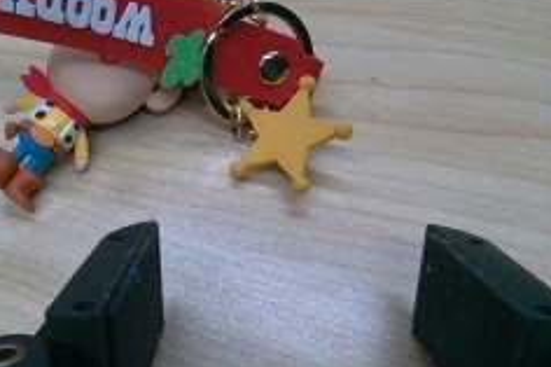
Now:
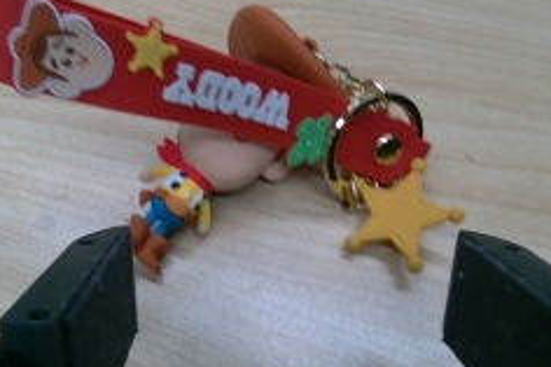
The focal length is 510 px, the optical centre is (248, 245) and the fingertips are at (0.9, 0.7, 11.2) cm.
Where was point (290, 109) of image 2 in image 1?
[155, 24]
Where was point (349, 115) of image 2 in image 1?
[219, 28]
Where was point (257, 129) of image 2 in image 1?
[120, 47]
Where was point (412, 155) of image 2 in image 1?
[300, 73]
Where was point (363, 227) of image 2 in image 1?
[248, 152]
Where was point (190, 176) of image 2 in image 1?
[58, 105]
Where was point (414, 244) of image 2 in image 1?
[300, 165]
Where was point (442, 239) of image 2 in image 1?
[335, 162]
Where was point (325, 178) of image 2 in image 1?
[207, 103]
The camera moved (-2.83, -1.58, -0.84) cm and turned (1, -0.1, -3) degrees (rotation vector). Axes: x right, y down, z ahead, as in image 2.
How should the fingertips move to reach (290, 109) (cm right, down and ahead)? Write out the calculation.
Match in image 1: (155, 24)
Lens distortion: small
With the camera's turn undone = (155, 24) rotated by (-1, 0.1, 3) degrees = (168, 30)
Parallax in x = 168 - 290 = -122 px
Pixels from centre = 168 - 248 = -80 px
Depth = (focal length × move right - pixels from centre × move ahead) / parallax = (510 × (-2.83) - (-80) × (-0.84)) / (-122) = (-1443.3 - 67.2) / (-122) = -1510.5 / (-122) = 12.4 cm
Right of the camera = (x - centre x) × depth / focal length = (290 - 248) × 12.4 / 510 = 1.0 cm
Down from the camera = (y - centre y) × depth / focal length = (109 - 245) × 12.4 / 510 = -3.3 cm
From the fingertips = (right, down, depth) - fingertips = (1.0, -3.3, 12.4) - (0.9, 0.7, 11.2) = (0.1, -4.0, 1.2) cm
Would closing now pinch that exact spot? no
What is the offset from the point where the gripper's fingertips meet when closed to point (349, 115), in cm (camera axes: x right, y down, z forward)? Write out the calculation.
Match in image 1: (219, 28)
Lens distortion: small
With the camera's turn undone = (219, 28) rotated by (-1, 0.1, 3) degrees = (231, 37)
Parallax in x = 231 - 349 = -118 px
Pixels from centre = 231 - 248 = -17 px
Depth = (focal length × move right - pixels from centre × move ahead) / parallax = (510 × (-2.83) - (-17) × (-0.84)) / (-118) = (-1443.3 - 14.28) / (-118) = -1457.58 / (-118) = 12.4 cm
Right of the camera = (x - centre x) × depth / focal length = (349 - 248) × 12.4 / 510 = 2.5 cm
Down from the camera = (y - centre y) × depth / focal length = (115 - 245) × 12.4 / 510 = -3.2 cm
From the fingertips = (right, down, depth) - fingertips = (2.5, -3.2, 12.4) - (0.9, 0.7, 11.2) = (1.6, -3.9, 1.2) cm
Would closing now pinch that exact spot? no
